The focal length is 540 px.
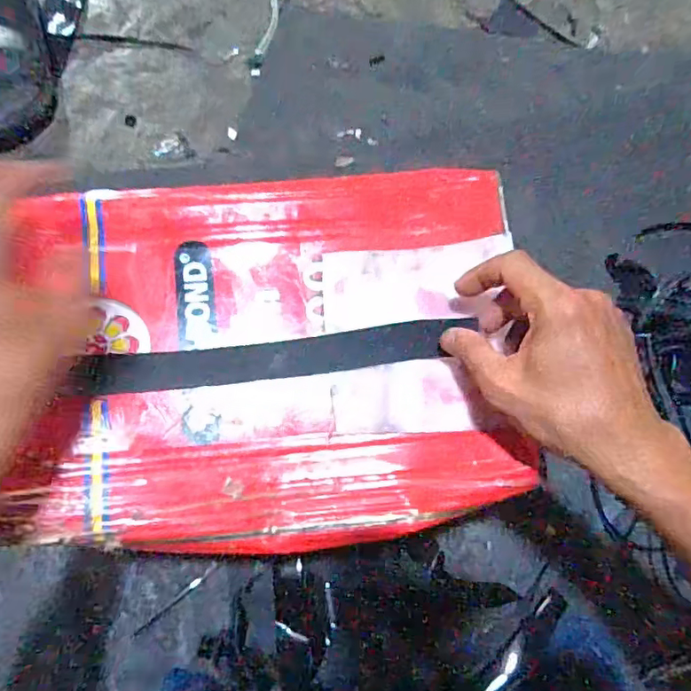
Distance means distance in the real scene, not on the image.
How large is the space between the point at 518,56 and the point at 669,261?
34.8cm

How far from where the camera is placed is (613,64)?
72.7cm

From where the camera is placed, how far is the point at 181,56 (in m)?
0.740

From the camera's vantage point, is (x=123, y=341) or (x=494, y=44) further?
(x=494, y=44)

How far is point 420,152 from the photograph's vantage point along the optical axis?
677 mm

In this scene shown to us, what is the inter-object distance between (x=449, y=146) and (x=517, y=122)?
9.4cm

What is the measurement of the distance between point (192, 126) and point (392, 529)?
569 mm

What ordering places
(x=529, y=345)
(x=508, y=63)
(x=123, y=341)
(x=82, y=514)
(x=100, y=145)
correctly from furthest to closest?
(x=508, y=63) > (x=100, y=145) > (x=123, y=341) > (x=82, y=514) > (x=529, y=345)

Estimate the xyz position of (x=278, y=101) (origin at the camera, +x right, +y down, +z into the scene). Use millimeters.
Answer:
(-86, -306, 715)

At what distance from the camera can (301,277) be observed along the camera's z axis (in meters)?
0.395

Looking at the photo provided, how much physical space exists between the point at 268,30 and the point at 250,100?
0.378ft

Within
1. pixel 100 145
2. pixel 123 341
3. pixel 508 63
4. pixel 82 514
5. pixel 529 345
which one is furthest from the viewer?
pixel 508 63

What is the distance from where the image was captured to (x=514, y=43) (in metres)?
0.755

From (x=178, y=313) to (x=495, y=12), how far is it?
2.156 feet

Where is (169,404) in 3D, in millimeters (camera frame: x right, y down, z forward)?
(-118, 40, 363)

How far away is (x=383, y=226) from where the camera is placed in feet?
1.323

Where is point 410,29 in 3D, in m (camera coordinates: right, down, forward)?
(0.086, -0.417, 0.758)

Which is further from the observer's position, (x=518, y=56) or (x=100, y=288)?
(x=518, y=56)

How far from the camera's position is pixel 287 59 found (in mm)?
737

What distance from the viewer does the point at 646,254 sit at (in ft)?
2.019

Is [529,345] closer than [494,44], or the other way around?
[529,345]

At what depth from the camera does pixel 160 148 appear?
67.5 centimetres

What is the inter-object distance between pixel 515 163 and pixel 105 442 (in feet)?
1.827
